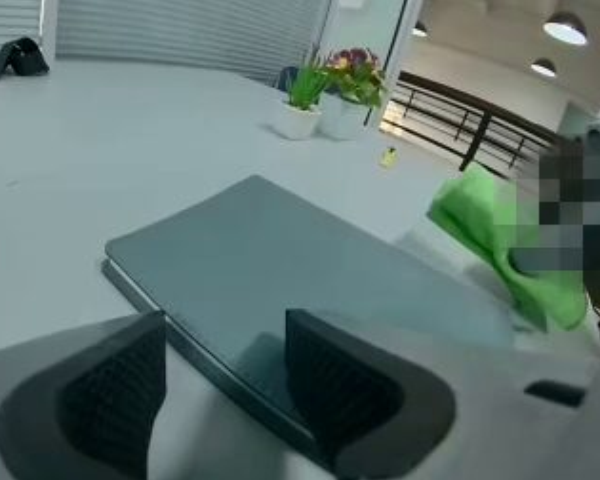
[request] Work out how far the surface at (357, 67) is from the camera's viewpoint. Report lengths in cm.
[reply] About 39.1 cm from the camera.
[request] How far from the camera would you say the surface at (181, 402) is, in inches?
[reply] It's roughly 3.8 in from the lens.
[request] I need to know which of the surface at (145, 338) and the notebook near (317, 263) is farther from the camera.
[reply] That would be the notebook near (317, 263).
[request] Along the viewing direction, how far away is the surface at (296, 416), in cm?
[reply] Maybe 9.9 cm.
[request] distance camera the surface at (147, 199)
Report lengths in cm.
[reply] 18.0 cm, roughly.
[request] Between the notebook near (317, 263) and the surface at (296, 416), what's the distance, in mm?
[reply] Straight line: 86 mm.
